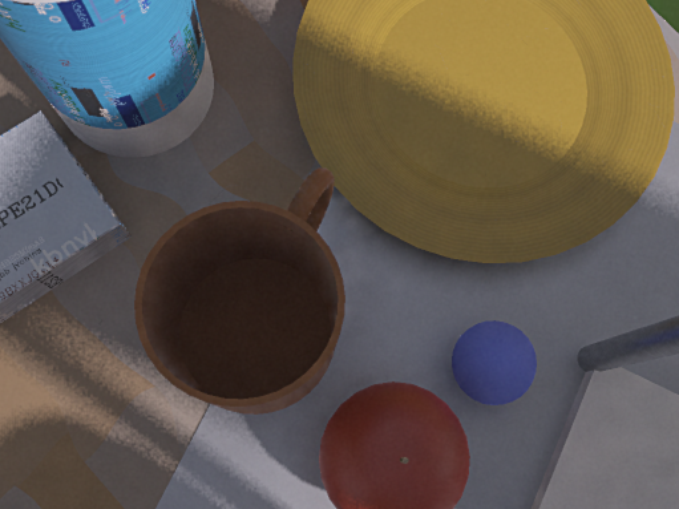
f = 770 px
**Question:** Give me the range from the camera to the mug seen at (245, 301).
(A) 25cm
(B) 9cm
(C) 41cm
(D) 15cm
**Answer:** (C)

**Question:** dist the mug seen at (245, 301) to point (670, 485)?
(A) 60cm
(B) 38cm
(C) 24cm
**Answer:** (C)

**Question:** Between the ball seen at (493, 363) and the plate seen at (484, 95), which is at greater depth?
(A) the ball
(B) the plate
**Answer:** (B)

**Question:** Point (354, 182) — depth?
(A) 179cm
(B) 20cm
(C) 42cm
(D) 86cm
**Answer:** (C)

**Question:** How far does the camera sit from the box seen at (9, 222)?
(A) 79cm
(B) 39cm
(C) 319cm
(D) 158cm
**Answer:** (B)

**Question:** Is point (259, 24) more than 30cm from where the picture was taken?
(A) No
(B) Yes
**Answer:** (B)

